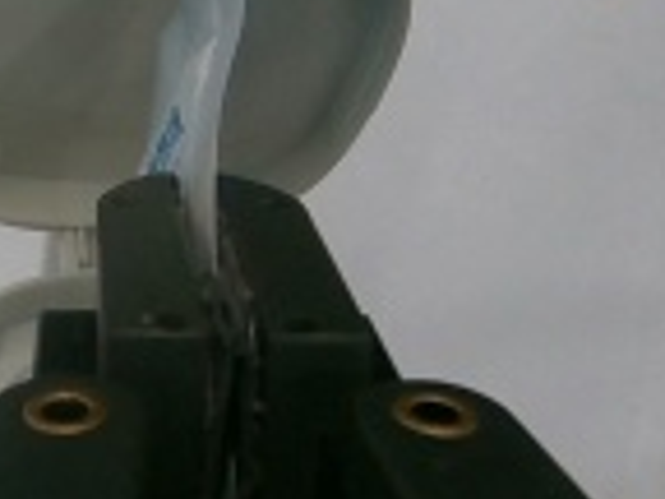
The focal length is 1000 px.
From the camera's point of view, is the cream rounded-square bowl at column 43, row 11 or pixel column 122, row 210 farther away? The cream rounded-square bowl at column 43, row 11
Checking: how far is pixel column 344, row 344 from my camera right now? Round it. 9 centimetres
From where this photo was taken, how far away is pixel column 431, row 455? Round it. 8 centimetres
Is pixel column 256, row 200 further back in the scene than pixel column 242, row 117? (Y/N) N
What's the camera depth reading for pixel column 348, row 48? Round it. 16 centimetres
